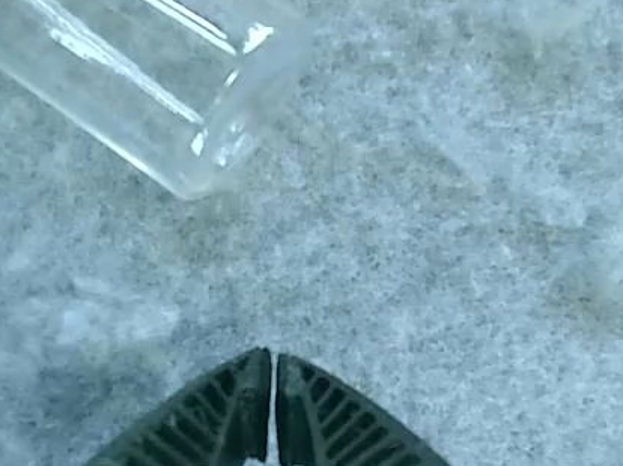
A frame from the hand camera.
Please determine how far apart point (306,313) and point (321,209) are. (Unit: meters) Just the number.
0.024
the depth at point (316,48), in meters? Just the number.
0.159
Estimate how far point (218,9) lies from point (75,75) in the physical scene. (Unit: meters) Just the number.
0.036
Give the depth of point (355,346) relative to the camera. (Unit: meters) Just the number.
0.145
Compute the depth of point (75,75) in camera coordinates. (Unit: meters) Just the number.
0.154
